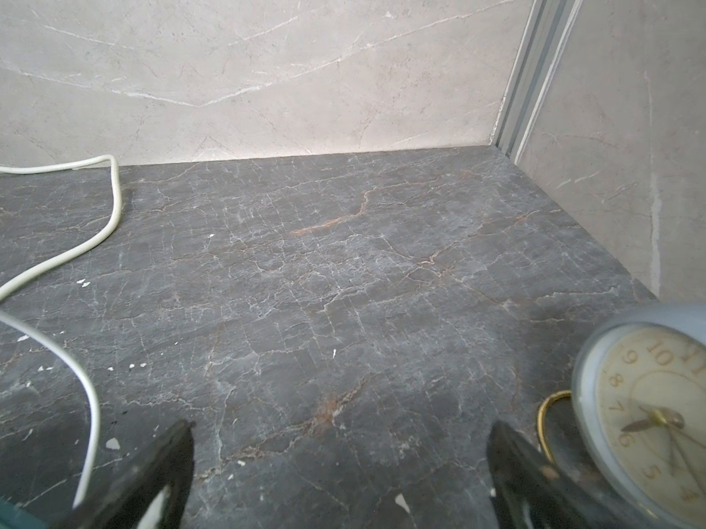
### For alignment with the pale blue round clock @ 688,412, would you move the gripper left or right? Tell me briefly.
Confirmed: right.

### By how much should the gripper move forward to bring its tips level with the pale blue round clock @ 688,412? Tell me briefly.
0.019 m from the fingertips.

